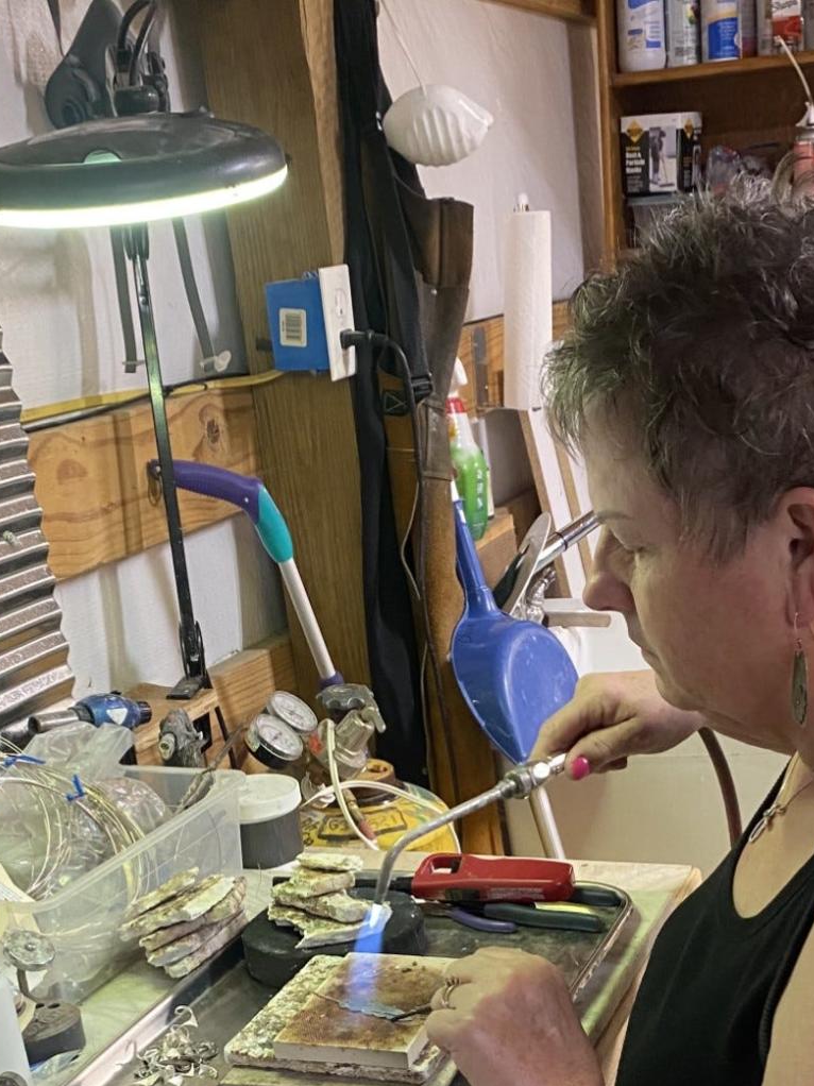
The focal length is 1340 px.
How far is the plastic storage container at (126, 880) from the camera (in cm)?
113.3
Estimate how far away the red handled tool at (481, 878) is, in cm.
120.2
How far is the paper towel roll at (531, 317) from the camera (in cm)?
216.8
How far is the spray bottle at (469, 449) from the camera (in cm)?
202.5
